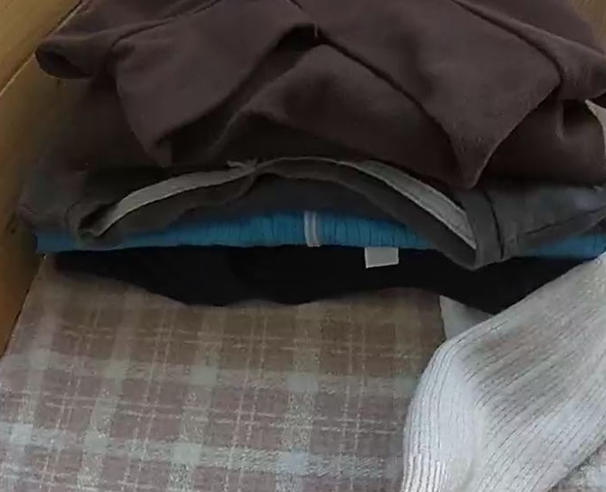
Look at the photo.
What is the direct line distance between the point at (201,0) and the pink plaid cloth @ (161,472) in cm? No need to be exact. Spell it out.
twenty centimetres

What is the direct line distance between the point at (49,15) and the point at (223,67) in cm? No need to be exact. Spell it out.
fifteen centimetres

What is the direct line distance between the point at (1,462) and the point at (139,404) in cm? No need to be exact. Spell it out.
seven centimetres

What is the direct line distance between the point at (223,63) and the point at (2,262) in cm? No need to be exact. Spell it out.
fifteen centimetres

